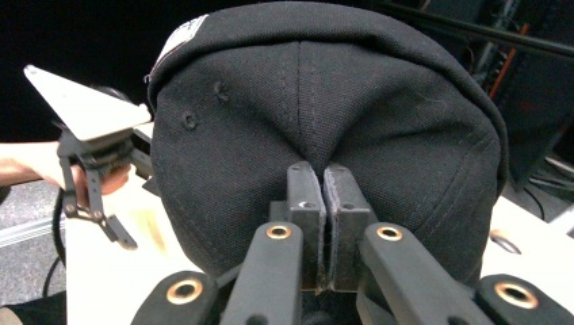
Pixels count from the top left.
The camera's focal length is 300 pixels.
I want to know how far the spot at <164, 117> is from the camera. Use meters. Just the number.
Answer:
0.136
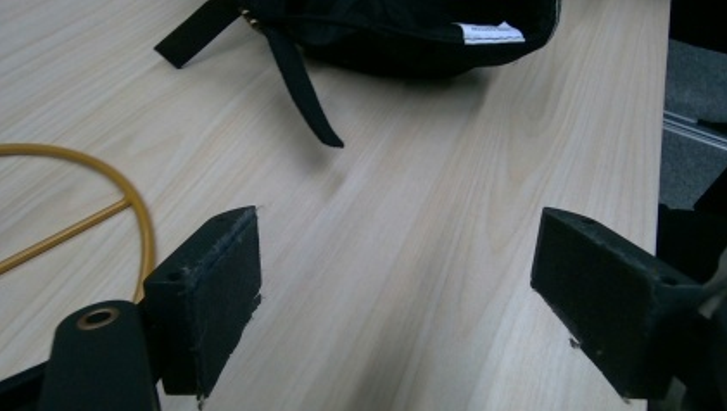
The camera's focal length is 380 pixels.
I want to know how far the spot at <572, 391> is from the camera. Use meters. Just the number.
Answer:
0.141
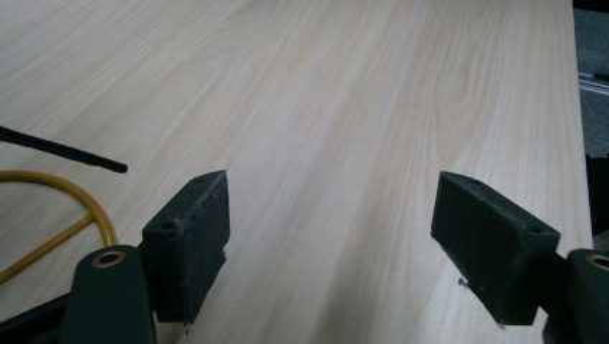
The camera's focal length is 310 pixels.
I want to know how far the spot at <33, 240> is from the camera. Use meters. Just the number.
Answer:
0.152
